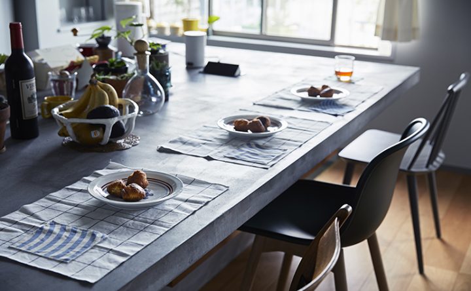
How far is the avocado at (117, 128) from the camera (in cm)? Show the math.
Endpoints: (117, 121), (117, 138)
Physical span ≈ 4.7 cm
Span in pixels = 138 - 121 = 17 px
Focal length ≈ 580 px
Depth = focal length × physical span / span in pixels = 580 × 4.7 / 17 = 160.4 cm
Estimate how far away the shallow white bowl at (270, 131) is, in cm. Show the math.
Endpoints: (217, 125), (287, 125)
Physical span ≈ 21.5 cm
Span in pixels = 287 - 217 = 70 px
Depth = focal length × physical span / span in pixels = 580 × 21.5 / 70 = 178.1 cm
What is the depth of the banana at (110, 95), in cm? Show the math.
Endpoints: (101, 81), (116, 107)
Physical span ≈ 8.7 cm
Span in pixels = √((116 - 101)² + (107 - 81)²) = 30 px
Depth = focal length × physical span / span in pixels = 580 × 8.7 / 30 = 168.2 cm
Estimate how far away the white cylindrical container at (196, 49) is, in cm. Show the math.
Endpoints: (194, 30), (196, 68)
Physical span ≈ 17.9 cm
Span in pixels = √((196 - 194)² + (68 - 30)²) = 38 px
Depth = focal length × physical span / span in pixels = 580 × 17.9 / 38 = 273.2 cm
